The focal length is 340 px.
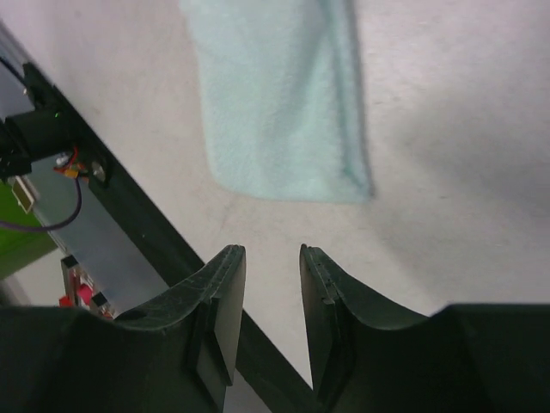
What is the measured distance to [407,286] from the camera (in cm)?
22.8

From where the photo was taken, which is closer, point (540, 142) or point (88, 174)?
point (540, 142)

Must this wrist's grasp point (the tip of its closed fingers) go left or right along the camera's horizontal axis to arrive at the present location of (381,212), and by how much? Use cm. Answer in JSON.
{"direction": "right", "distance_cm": 7.3}

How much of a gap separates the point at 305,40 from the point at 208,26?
0.083 m

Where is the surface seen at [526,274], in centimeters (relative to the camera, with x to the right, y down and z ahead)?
(13.3, 3.6, 17.6)

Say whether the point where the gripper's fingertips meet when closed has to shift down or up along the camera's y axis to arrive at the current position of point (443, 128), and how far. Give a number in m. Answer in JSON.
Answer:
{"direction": "up", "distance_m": 0.058}

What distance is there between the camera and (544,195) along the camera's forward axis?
0.513 feet

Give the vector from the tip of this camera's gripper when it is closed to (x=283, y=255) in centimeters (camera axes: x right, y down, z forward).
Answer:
(1.2, 2.5, 15.0)

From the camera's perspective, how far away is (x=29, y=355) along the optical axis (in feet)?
0.098

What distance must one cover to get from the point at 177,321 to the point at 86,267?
0.848 m

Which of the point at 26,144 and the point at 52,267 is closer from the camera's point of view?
the point at 26,144

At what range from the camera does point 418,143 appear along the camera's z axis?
0.598 ft

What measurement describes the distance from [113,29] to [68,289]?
828mm

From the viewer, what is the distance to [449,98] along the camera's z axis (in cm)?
16.4

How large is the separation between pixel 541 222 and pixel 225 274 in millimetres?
156

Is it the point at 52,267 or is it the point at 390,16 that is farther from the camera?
the point at 52,267

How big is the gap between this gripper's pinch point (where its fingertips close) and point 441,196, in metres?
0.106

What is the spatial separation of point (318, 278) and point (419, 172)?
0.119m

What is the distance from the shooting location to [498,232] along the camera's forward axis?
6.94 inches

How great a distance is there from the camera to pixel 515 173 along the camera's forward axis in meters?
0.160

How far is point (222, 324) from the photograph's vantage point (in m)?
0.096

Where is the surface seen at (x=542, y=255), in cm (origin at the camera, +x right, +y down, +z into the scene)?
(13.5, 2.5, 16.7)

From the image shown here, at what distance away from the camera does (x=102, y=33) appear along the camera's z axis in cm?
32.6

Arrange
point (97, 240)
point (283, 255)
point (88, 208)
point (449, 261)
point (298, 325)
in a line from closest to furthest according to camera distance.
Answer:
point (449, 261) → point (283, 255) → point (298, 325) → point (88, 208) → point (97, 240)

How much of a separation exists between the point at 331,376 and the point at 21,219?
1.195 metres

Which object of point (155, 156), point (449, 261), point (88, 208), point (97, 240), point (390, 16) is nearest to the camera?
point (390, 16)

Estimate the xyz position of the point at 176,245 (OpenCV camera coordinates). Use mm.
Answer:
(-122, 51, 426)
